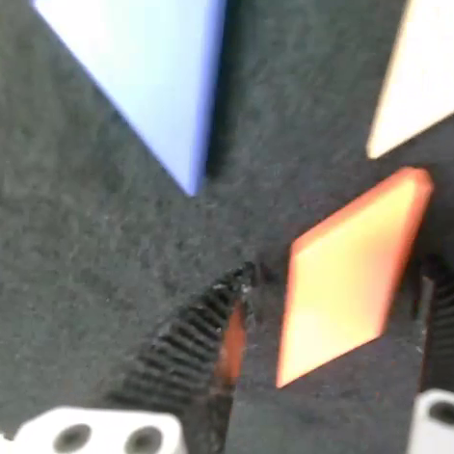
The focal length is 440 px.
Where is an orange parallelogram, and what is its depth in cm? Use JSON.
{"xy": [349, 260], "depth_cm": 10.7}
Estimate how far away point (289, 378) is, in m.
0.134
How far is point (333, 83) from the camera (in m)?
0.092
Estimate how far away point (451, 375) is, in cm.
8.5
